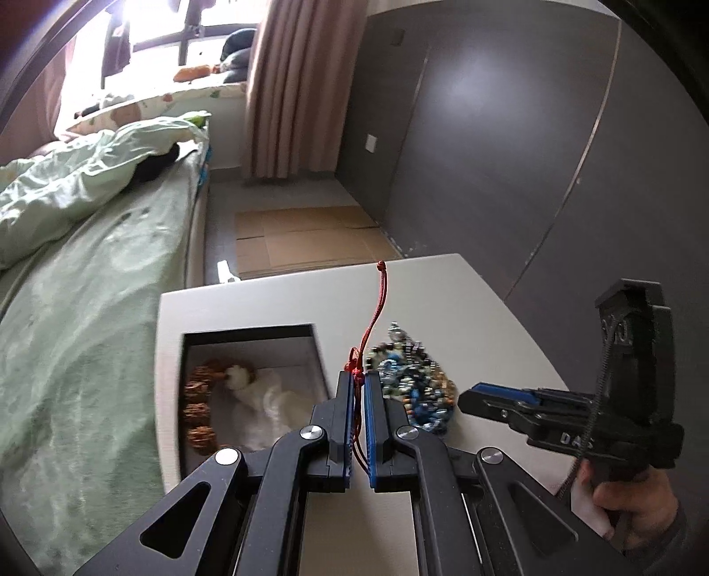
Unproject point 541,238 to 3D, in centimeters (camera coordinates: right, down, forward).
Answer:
(47.5, -17.9, 56.6)

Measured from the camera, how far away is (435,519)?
0.049 metres

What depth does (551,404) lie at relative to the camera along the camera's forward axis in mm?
162

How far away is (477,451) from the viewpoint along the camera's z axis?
206 mm

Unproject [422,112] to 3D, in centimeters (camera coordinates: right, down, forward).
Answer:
(25.6, -75.5, 83.1)

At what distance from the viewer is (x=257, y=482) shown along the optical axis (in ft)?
0.224

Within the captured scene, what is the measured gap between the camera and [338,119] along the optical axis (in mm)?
1327

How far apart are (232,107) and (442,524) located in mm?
1730

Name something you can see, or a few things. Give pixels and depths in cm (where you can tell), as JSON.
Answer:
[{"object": "green quilt", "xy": [89, 266]}, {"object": "brown bead bracelet", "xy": [195, 399]}, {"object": "box", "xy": [314, 355], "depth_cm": 19.3}, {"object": "red cord bracelet", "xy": [355, 366]}]

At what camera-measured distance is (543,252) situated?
0.569 metres

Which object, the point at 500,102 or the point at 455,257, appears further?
the point at 500,102

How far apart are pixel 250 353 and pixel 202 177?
3.084 feet

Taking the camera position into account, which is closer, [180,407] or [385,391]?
[180,407]

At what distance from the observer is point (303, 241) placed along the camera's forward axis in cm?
112.2

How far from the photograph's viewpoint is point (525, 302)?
650mm

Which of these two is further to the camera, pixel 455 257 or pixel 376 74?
pixel 376 74

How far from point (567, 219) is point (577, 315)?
231mm

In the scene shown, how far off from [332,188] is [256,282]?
1.433m
